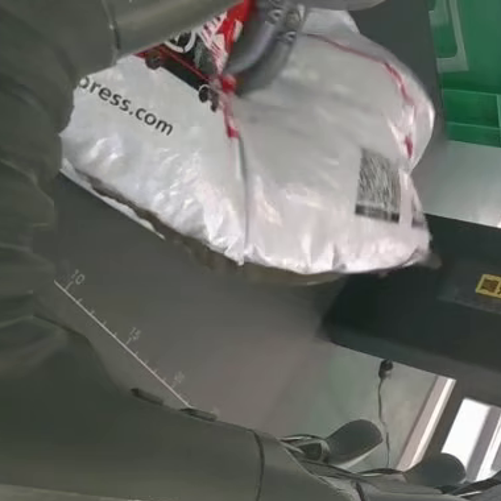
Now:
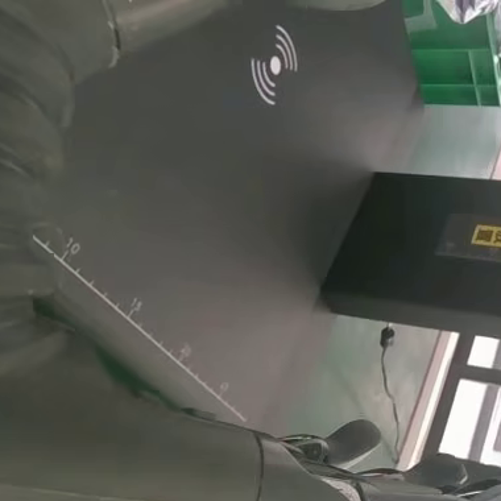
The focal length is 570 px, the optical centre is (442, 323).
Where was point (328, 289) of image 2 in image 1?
[330, 321]
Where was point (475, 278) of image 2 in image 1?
[475, 328]
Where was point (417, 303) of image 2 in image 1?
[415, 347]
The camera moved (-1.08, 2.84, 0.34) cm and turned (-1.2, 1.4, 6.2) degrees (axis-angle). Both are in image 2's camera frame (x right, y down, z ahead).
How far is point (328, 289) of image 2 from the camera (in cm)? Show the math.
Match in image 1: (330, 321)
Lens distortion: small
Corrected for the turn = (330, 321) rotated by (1.2, -1.4, -6.2) degrees = (315, 322)
Parallax in y = 322 - 289 = 33 px
Pixels from centre = 322 - 323 = -1 px
Depth = (focal length * move down - pixels from centre * move ahead) / parallax = (570 * 2.84 - (-1) * 0.34) / 33 = (1618.8 - (-0.34)) / 33 = 1619.14 / 33 = 49.1 cm
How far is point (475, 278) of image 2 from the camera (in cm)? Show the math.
Match in image 1: (475, 328)
Lens distortion: small
Corrected for the turn = (475, 328) rotated by (1.2, -1.4, -6.2) degrees = (461, 313)
Parallax in y = 313 - 278 = 35 px
Pixels from centre = 313 - 323 = -10 px
Depth = (focal length * move down - pixels from centre * move ahead) / parallax = (570 * 2.84 - (-10) * 0.34) / 35 = (1618.8 - (-3.4)) / 35 = 1622.2 / 35 = 46.3 cm
